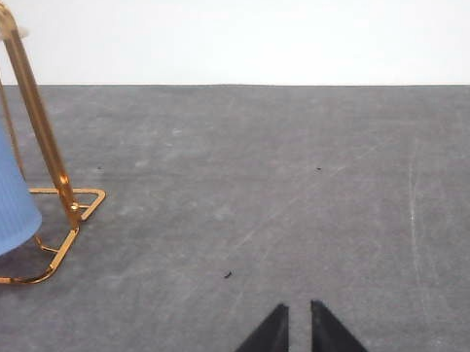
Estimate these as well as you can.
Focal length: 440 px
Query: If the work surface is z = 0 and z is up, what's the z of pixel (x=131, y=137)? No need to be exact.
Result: Its height is 0 centimeters.
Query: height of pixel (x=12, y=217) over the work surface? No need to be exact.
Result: Its height is 6 centimeters.
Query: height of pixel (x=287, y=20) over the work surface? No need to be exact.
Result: It's 9 centimeters up.
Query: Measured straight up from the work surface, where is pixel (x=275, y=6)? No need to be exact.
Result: Its height is 11 centimeters.
